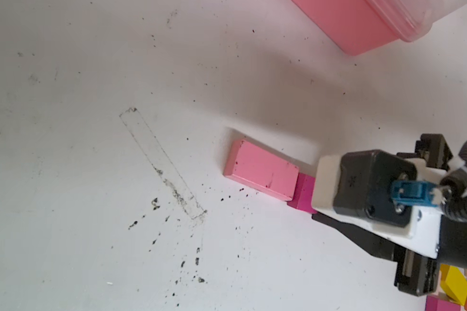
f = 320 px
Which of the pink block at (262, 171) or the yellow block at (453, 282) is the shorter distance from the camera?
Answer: The pink block is the nearer one.
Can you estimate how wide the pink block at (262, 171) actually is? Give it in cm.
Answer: My estimate is 3.0cm.
